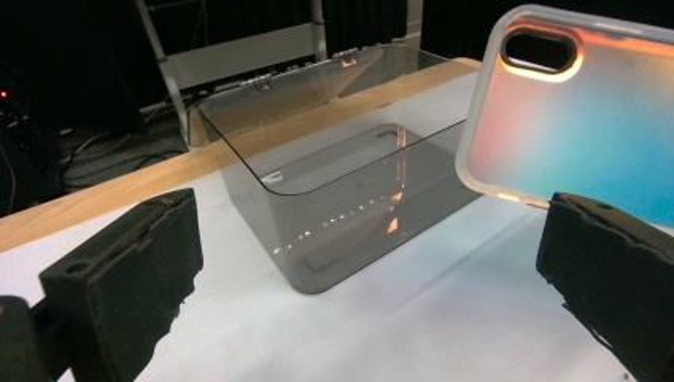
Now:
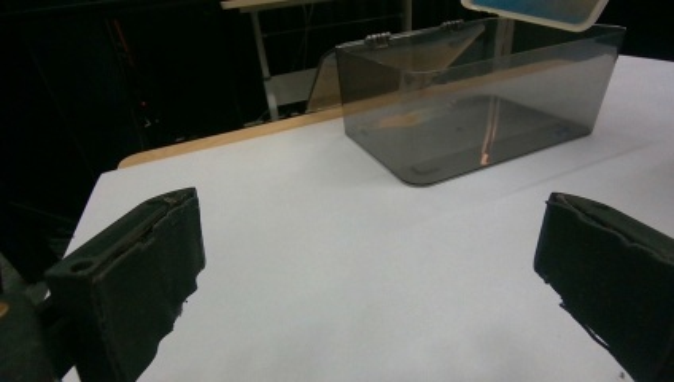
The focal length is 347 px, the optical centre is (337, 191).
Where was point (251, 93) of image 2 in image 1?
[146, 76]
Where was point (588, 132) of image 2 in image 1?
hidden
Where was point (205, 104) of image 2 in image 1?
[90, 93]
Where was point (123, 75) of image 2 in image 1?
out of view
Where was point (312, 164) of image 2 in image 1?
hidden
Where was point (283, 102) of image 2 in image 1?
[187, 85]
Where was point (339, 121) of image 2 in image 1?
[224, 173]
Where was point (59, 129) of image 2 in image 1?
out of view
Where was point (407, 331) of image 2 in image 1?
out of view
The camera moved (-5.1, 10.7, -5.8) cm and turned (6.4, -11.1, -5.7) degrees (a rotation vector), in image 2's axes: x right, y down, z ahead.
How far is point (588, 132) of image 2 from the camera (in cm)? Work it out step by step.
Same point in image 1: hidden, so can't triangulate
Depth by eye ≈ 34.8 cm
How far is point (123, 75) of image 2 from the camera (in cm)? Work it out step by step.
Same point in image 1: out of view, so can't triangulate
Depth by eye ≈ 123.2 cm
